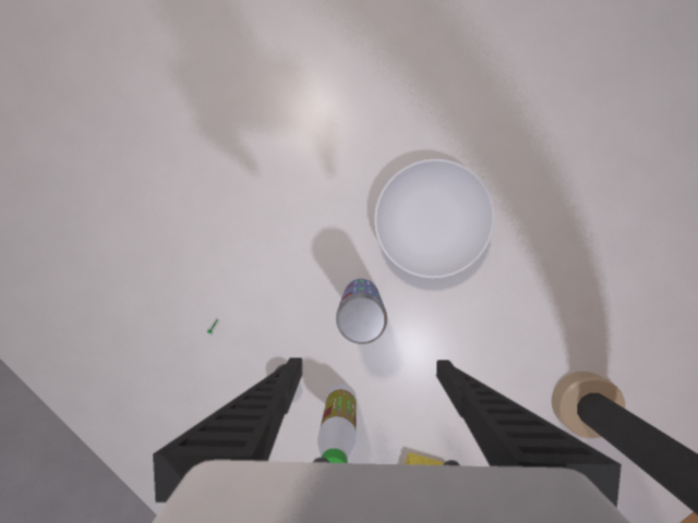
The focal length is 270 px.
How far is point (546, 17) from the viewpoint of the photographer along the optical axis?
373 mm

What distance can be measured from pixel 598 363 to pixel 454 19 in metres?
0.535

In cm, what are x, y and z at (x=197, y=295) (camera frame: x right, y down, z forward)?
(-23.3, 5.3, 41.6)

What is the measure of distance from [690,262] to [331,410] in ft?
1.781

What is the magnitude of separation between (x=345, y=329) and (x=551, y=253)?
328 millimetres

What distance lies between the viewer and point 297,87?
1.287 ft

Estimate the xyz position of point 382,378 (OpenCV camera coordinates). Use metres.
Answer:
(0.051, 0.178, 0.411)

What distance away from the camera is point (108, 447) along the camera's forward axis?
0.436 metres

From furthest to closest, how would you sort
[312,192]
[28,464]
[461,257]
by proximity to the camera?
1. [28,464]
2. [312,192]
3. [461,257]

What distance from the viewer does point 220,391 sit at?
0.423 m

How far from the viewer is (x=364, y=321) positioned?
271 mm

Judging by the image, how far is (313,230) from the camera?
403 millimetres

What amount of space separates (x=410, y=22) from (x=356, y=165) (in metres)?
0.211

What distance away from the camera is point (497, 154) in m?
0.385

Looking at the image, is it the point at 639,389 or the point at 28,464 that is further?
the point at 28,464

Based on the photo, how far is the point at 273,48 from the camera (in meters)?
0.391
